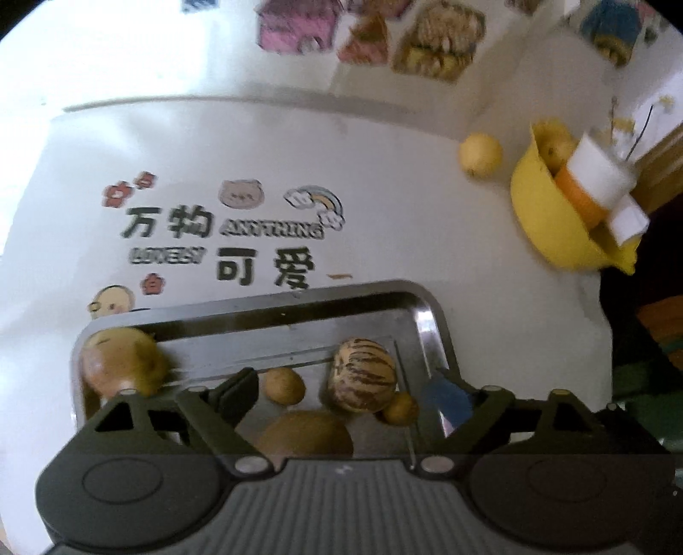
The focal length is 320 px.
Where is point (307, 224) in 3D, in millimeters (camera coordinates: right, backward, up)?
(-33, -273, 63)

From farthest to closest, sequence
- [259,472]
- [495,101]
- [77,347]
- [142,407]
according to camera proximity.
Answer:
[495,101] → [77,347] → [142,407] → [259,472]

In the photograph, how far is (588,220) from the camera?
0.278 meters

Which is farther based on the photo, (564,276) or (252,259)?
(564,276)

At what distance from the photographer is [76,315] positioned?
7.50 inches

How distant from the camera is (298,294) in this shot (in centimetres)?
23.7

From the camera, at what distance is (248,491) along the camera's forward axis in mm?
50

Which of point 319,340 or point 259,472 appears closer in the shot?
point 259,472

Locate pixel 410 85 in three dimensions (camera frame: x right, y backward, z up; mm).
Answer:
(72, -287, 233)

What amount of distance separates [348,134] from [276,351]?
247 millimetres

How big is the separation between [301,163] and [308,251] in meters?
0.099

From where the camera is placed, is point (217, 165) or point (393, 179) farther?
point (393, 179)

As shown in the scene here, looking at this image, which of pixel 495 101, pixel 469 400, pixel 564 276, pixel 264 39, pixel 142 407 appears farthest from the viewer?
pixel 564 276

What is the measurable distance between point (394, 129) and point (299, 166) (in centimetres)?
13.9

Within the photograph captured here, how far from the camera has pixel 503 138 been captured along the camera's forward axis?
1.189 feet

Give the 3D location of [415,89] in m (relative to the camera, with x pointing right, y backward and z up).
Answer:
(0.080, -0.293, 0.232)

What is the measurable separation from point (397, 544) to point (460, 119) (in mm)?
428

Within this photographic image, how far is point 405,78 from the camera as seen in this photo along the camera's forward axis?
0.276 m

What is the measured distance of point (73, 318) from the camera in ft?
0.620

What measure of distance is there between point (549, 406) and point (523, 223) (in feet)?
1.029

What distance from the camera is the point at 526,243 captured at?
1.133 feet

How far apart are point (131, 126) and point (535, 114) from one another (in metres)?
0.496

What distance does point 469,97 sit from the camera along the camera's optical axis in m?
0.302
